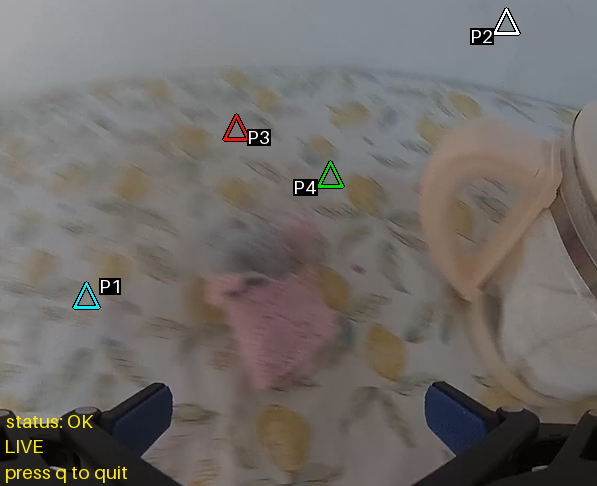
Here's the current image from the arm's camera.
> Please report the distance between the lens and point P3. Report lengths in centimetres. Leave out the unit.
38.4
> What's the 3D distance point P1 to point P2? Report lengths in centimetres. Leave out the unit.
49.6
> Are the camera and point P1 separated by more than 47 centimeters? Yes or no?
No.
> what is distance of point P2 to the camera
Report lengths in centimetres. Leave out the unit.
35.7
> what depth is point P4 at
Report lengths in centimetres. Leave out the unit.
34.7
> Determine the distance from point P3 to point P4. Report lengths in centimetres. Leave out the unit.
11.1
